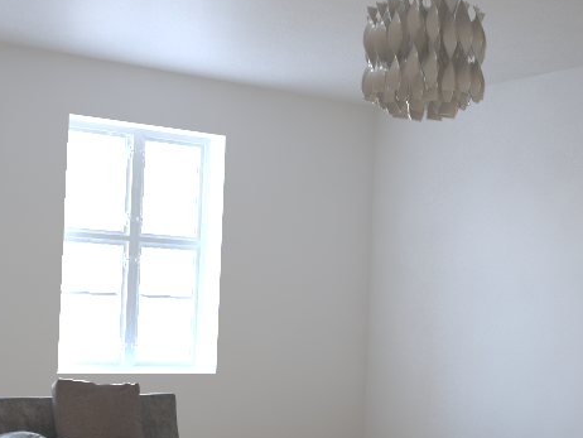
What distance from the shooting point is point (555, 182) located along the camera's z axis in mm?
7281

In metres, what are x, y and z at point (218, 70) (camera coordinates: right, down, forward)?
(-0.50, -1.02, 7.73)

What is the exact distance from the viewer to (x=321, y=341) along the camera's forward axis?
8.50 metres

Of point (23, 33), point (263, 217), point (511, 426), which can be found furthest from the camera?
point (263, 217)

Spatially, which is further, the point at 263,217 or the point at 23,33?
the point at 263,217

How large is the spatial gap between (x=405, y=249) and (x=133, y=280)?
81.9 inches

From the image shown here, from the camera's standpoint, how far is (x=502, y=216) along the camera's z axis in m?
7.65

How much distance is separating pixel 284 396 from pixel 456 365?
1312mm

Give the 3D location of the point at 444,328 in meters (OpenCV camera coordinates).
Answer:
(1.11, 0.79, 8.03)

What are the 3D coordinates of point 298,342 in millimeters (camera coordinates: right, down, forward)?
(52, 932, 8378)

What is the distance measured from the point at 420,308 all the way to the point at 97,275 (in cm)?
238

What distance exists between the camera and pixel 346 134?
8.72m

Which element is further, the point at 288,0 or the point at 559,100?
the point at 559,100

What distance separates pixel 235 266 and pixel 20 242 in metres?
1.62

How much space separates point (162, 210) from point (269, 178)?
2.74 ft

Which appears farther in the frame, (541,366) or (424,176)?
(424,176)

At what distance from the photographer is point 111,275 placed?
25.6 ft

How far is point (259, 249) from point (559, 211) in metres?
2.22

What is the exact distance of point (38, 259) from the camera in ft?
23.8

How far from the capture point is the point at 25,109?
7.26 metres

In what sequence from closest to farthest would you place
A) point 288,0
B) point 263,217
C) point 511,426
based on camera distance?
point 288,0 → point 511,426 → point 263,217

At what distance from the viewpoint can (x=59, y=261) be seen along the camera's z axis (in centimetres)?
734

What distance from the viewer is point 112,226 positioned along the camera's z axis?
784 cm
